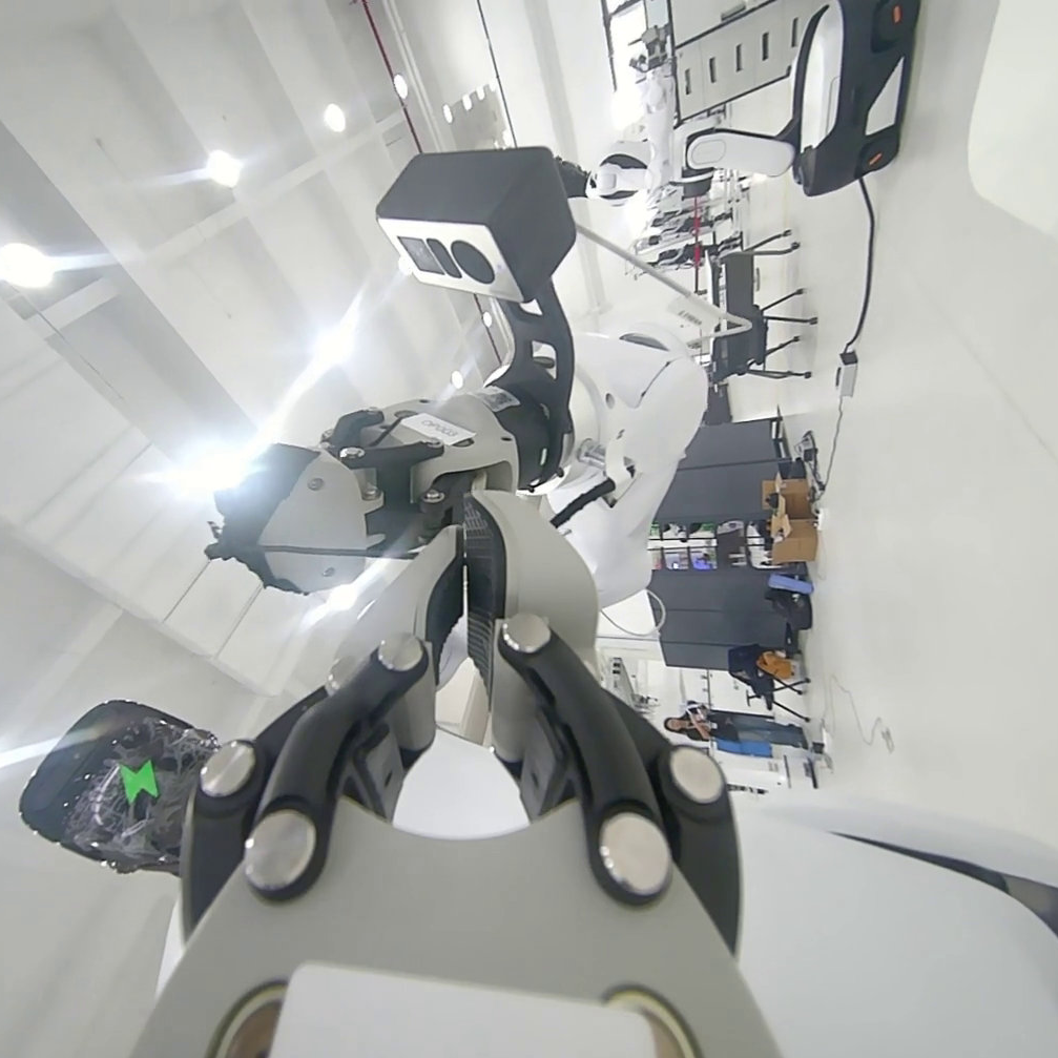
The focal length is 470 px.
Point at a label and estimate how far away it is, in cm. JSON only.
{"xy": [356, 1038], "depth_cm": 4.7}
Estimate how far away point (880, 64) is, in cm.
179.7
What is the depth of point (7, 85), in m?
3.572
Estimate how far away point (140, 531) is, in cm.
411.8
